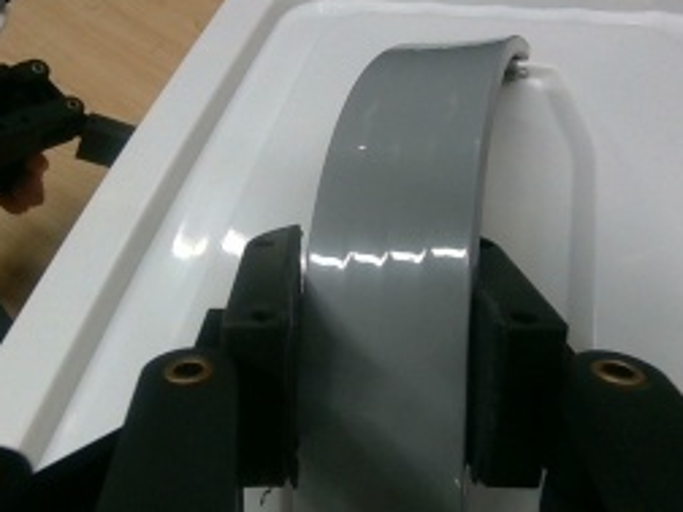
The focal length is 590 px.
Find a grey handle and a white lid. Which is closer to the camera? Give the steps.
Grey handle: pixel (405, 212), depth ≈ 9.2 cm
White lid: pixel (605, 104), depth ≈ 17.2 cm
Depths: 9.2 < 17.2
Closer: grey handle
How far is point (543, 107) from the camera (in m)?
0.17
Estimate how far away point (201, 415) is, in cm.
6.4
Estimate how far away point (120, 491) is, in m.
0.05
